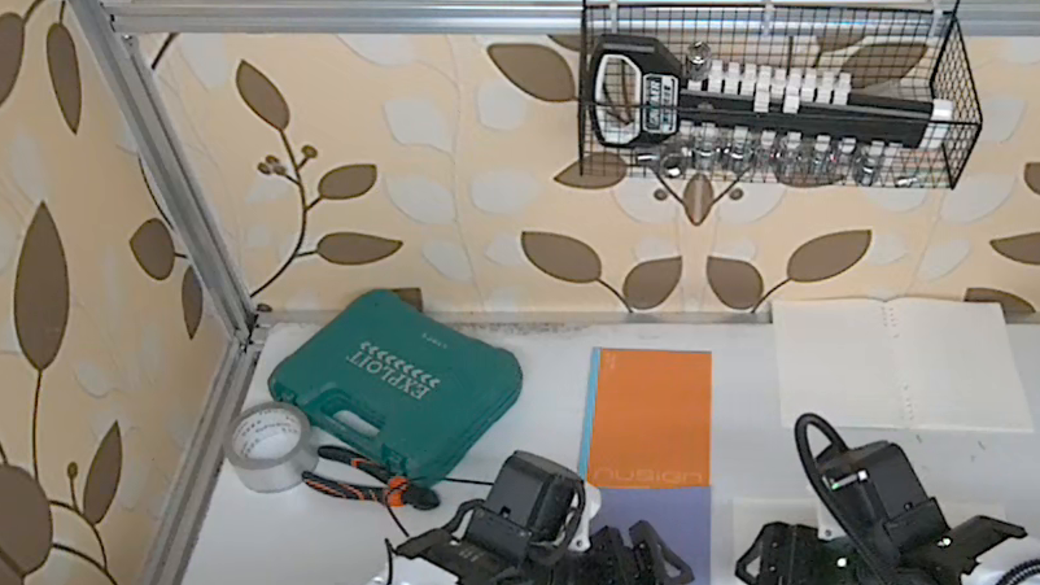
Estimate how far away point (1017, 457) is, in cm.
109.5
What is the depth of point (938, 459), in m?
1.094
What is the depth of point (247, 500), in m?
1.073
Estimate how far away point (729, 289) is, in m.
1.237
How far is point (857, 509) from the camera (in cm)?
73.8
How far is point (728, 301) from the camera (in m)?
1.259
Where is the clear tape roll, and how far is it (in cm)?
(272, 445), 110.3 cm
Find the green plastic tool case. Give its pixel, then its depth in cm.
(380, 379), 110.6 cm
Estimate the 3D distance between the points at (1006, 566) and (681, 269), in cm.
67.9
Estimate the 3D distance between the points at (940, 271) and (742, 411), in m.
0.325
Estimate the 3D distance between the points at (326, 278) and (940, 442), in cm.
78.6
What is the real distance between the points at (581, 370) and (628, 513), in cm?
22.0
